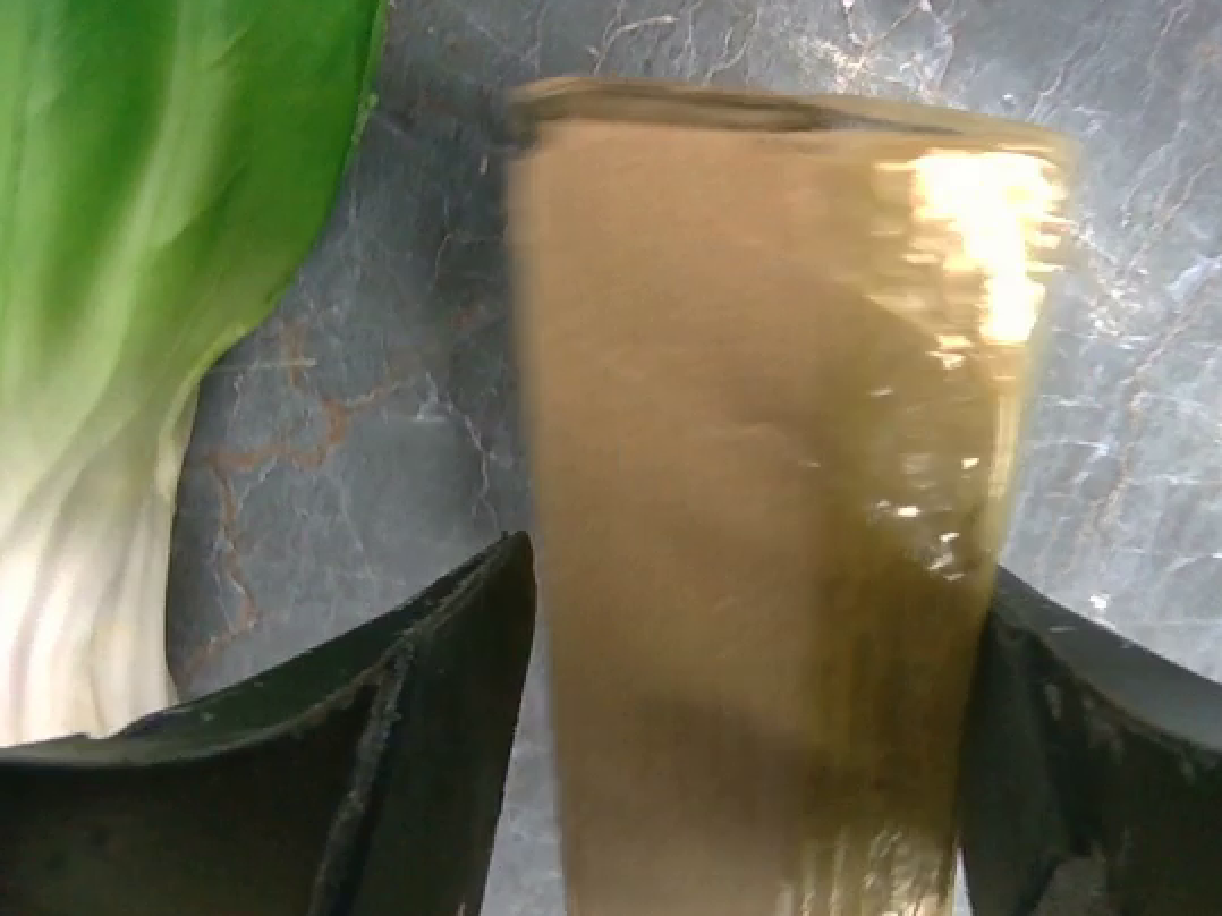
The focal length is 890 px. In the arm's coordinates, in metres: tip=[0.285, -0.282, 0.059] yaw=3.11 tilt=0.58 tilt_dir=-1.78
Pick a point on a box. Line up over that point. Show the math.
Box: pixel (771, 465)
Where the gripper would land: (725, 558)
Gap right in the image ≈ 0.001 m
Gap up in the image ≈ 0.029 m
Image right, in the arm's axes = (cos(yaw), sin(yaw)) = (cos(3.11), sin(3.11)) = (-1.000, 0.032)
Image up, in the arm's axes = (-sin(yaw), cos(yaw)) = (-0.032, -1.000)
Move = gap right × image right + gap up × image up = 0.001 × (-1.000, 0.032) + 0.029 × (-0.032, -1.000) = (-0.002, -0.029) m
Target = tip + move = (0.285, -0.282) + (-0.002, -0.029) = (0.283, -0.311) m
Distance to move = √((-0.002)² + (-0.029)²) = 0.029 m
Lined up already (within 0.02 m)? 0.029 ≥ 0.02, so no
